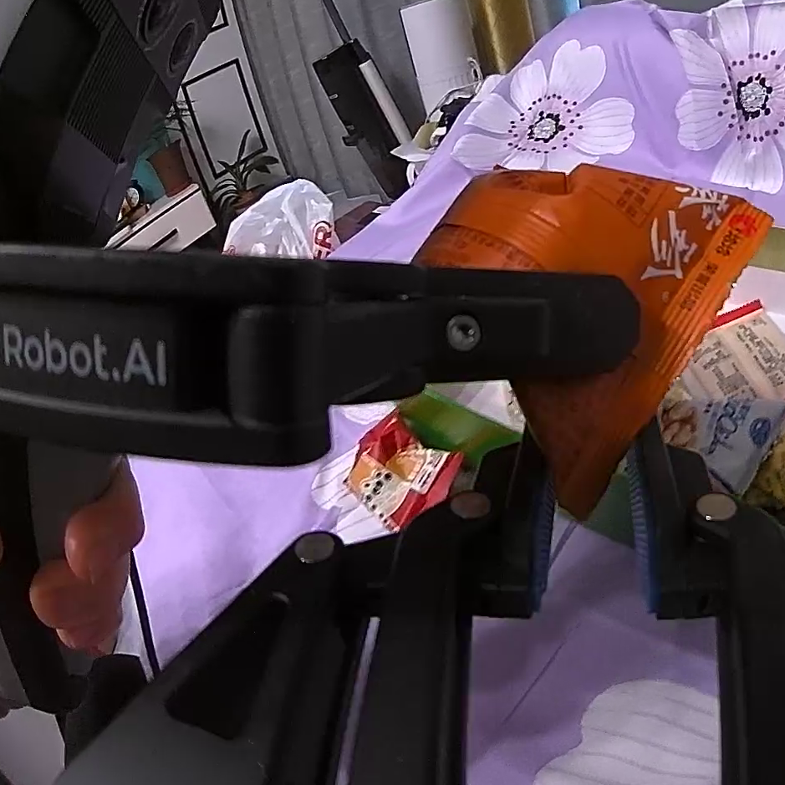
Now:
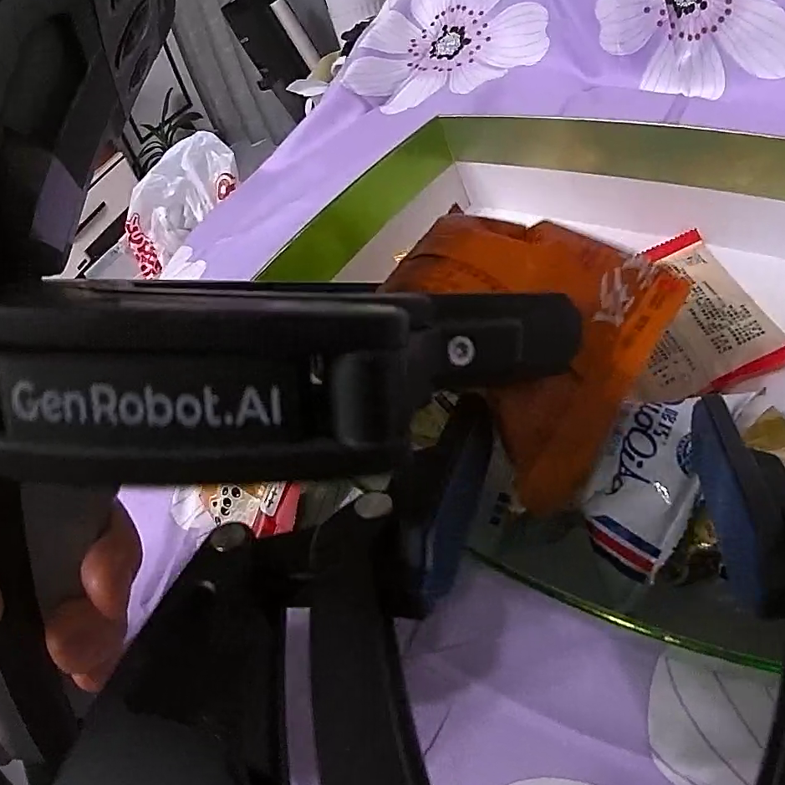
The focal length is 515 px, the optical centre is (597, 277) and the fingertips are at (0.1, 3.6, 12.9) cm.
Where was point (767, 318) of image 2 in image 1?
out of view
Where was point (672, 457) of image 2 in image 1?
[746, 434]
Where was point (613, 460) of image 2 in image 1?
[710, 433]
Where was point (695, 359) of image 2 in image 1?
[757, 389]
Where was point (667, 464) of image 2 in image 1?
[743, 438]
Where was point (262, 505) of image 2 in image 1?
[415, 486]
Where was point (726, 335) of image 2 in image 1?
[779, 374]
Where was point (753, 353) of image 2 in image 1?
out of view
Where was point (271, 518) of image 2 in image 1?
[423, 497]
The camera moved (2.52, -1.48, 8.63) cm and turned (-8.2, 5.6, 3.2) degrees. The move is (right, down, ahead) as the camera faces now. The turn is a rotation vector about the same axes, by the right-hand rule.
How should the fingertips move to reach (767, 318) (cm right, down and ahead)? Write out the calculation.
Same point in image 1: out of view, so can't triangulate
Depth ≈ 21.8 cm
Right of the camera ≈ 7.5 cm
Down from the camera ≈ 1.8 cm
From the fingertips = (right, down, depth) - fingertips = (7.5, 1.8, 21.8) - (0.1, 3.6, 12.9) = (7.4, -1.8, 8.9) cm
Between the fingers? no
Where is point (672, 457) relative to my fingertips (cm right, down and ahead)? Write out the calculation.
Same point in image 1: (746, 434)
Lens distortion: small
With the camera's turn undone = (746, 434) rotated by (8.2, -5.6, -3.2) degrees = (695, 347)
Parallax in y = 347 - 457 = -110 px
Pixels from centre = 347 - 277 = 70 px
Depth = (focal length · move down - pixels from centre · move ahead) / parallax = (515 · (-1.48) - 70 · 8.63) / (-110) = (-762.2 - 604.1) / (-110) = -1366.3 / (-110) = 12.4 cm
Right of the camera ≈ 1.9 cm
Down from the camera ≈ 4.6 cm
From the fingertips = (right, down, depth) - fingertips = (1.9, 4.6, 12.4) - (0.1, 3.6, 12.9) = (1.8, 1.0, -0.5) cm
Between the fingers? yes
